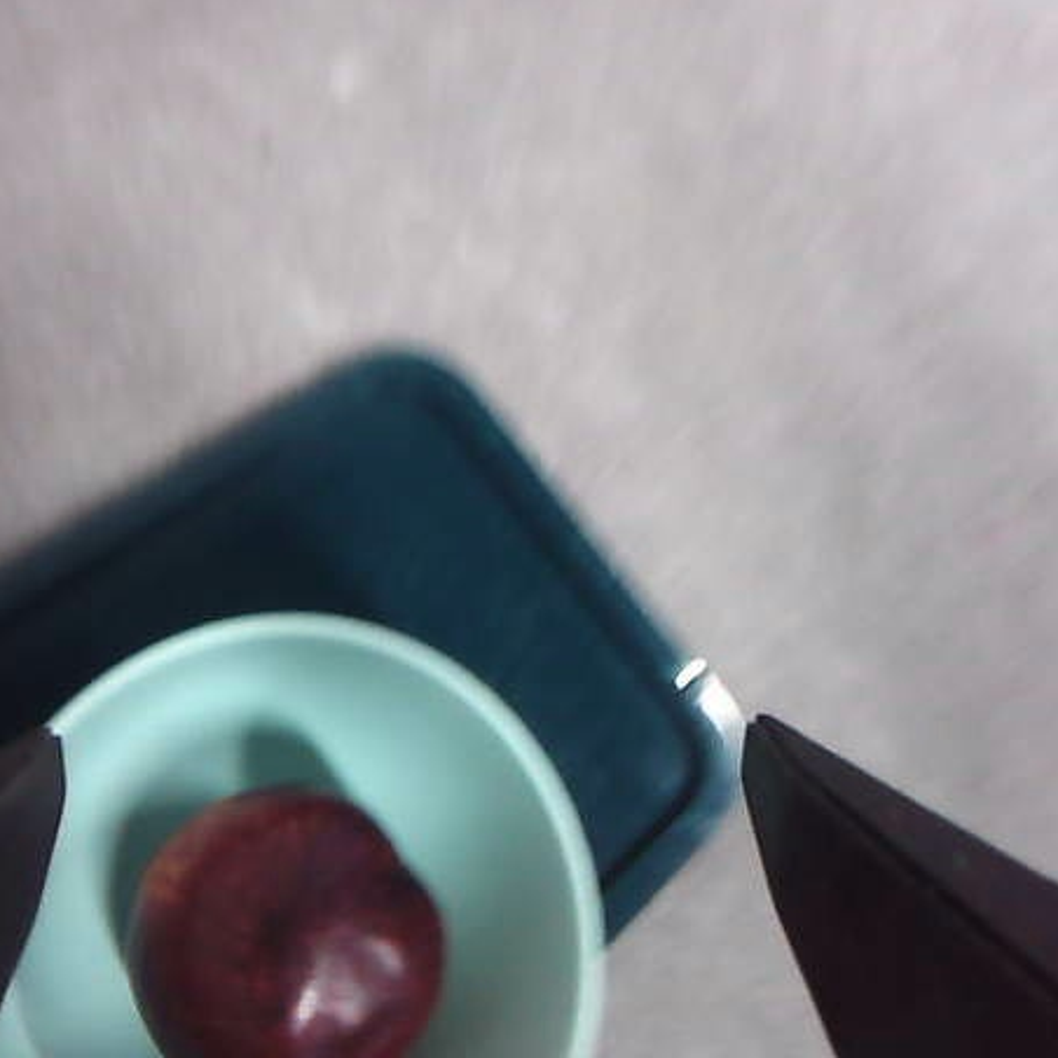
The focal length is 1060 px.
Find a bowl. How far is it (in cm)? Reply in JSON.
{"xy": [532, 804], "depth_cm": 23.2}
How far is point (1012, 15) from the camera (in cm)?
47.2
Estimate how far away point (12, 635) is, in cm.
25.6
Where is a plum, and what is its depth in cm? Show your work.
Location: (286, 925)
Edge pixels: (139, 922), (441, 922)
Apparent size = 441 - 139 = 302 px
Real size ~ 5.9 cm
Distance = focal length * real size / apparent size = 1060 * 5.9 / 302 = 20.7 cm
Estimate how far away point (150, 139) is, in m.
0.315
